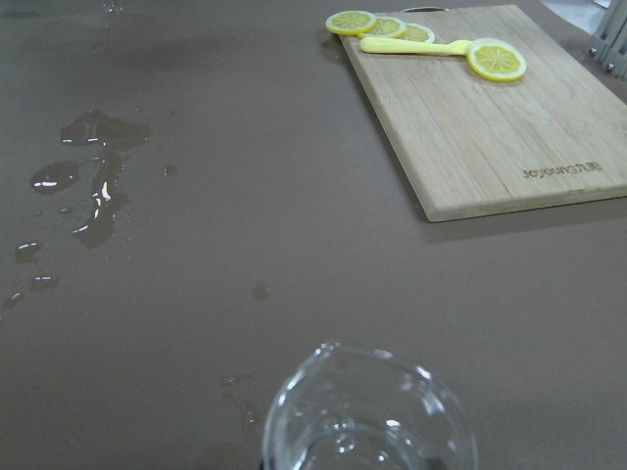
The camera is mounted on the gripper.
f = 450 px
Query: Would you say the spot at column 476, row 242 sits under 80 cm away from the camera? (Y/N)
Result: Y
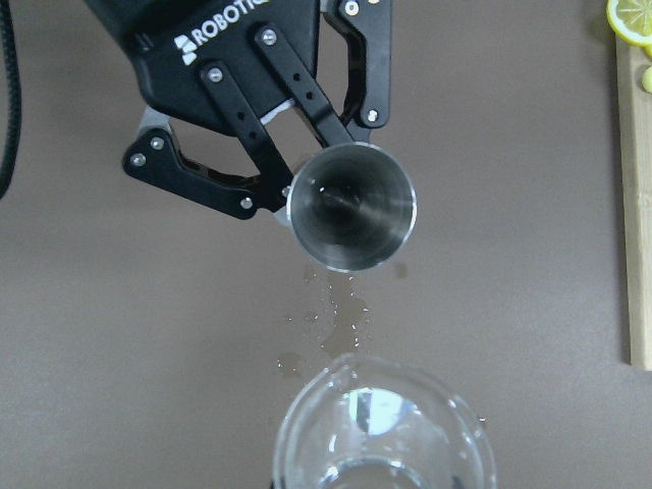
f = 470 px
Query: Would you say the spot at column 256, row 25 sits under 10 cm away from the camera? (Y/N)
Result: N
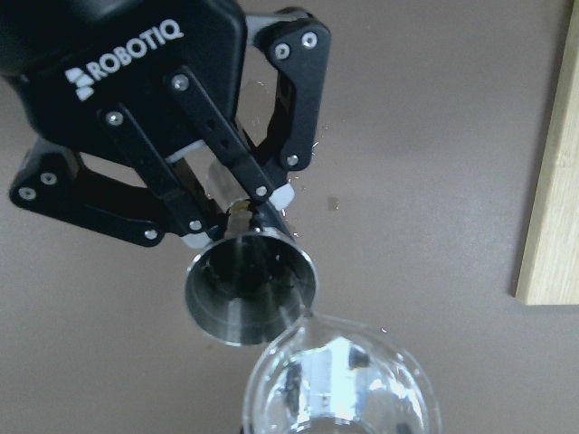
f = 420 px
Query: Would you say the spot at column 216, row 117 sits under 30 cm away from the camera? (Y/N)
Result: Y
